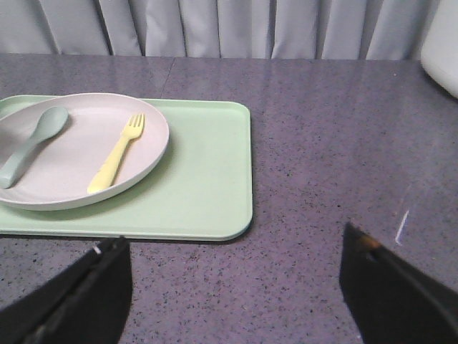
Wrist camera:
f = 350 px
- Do I correct left or right to get aligned with the pale yellow fork?
= left
- Quick one: lateral offset from the jaws to the plate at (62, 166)? (Unit: inches) Digits only. Positive means right.
= -8.0
- In gripper-forward terms, how far away is the pale yellow fork from the tips? (Unit: inches) Digits only.
= 10.5
